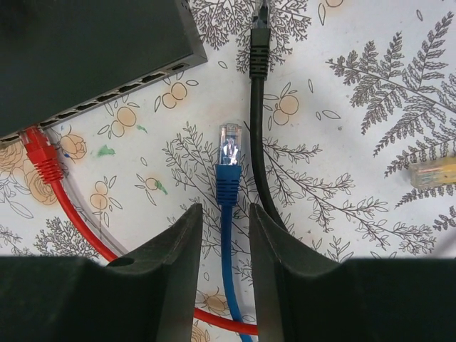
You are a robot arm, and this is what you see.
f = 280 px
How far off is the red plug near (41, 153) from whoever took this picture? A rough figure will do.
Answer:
About 17cm
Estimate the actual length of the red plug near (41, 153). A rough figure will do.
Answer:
About 3cm
